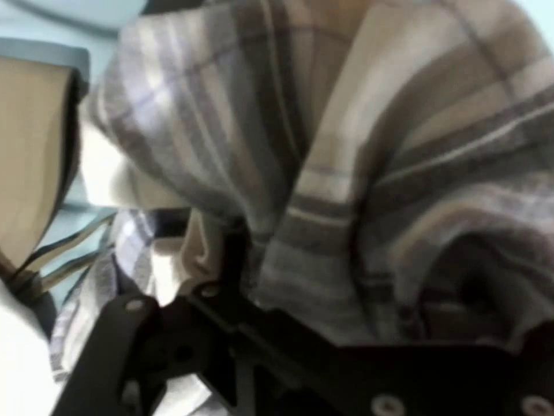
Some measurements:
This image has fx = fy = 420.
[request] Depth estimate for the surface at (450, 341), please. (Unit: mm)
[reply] It's about 105mm away.
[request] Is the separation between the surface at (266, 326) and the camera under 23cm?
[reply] yes
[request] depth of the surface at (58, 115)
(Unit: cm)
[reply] Roughly 16.4cm from the viewpoint.
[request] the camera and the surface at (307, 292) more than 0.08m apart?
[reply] yes
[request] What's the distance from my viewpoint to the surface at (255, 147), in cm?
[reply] The camera is 12.3cm from the surface at (255, 147).
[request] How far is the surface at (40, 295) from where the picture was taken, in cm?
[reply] Roughly 20.7cm from the viewpoint.
